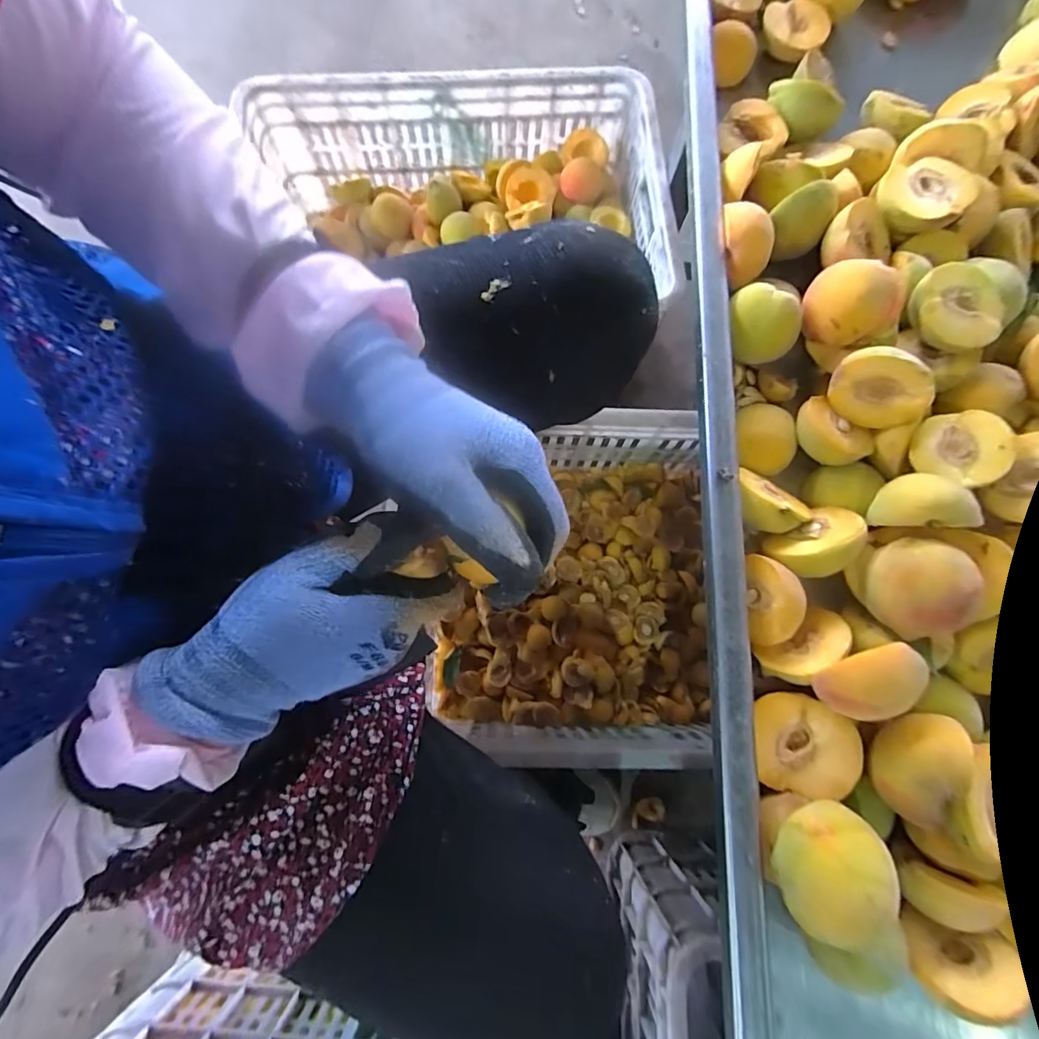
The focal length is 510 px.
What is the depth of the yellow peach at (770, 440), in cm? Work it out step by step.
Opposite edges: (766, 403), (767, 477)
True size ≈ 5.5 cm
Size in pixels = √((767 - 766)² + (477 - 403)²) = 74 px
Depth = focal length · true size / size in pixels = 510 · 5.5 / 74 = 37.9 cm
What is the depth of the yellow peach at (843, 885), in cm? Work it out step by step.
Opposite edges: (836, 801), (837, 949)
True size ≈ 7.7 cm
Size in pixels = √((837 - 836)² + (949 - 801)²) = 148 px
Depth = focal length · true size / size in pixels = 510 · 7.7 / 148 = 26.5 cm
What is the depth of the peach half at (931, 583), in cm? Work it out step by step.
Opposite edges: (864, 588), (985, 588)
True size ≈ 7.4 cm
Size in pixels = 985 - 864 = 121 px
Depth = focal length · true size / size in pixels = 510 · 7.4 / 121 = 31.2 cm
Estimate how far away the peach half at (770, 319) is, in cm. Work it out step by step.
Opposite edges: (762, 281), (762, 365)
True size ≈ 6.2 cm
Size in pixels = 365 - 281 = 84 px
Depth = focal length · true size / size in pixels = 510 · 6.2 / 84 = 37.6 cm
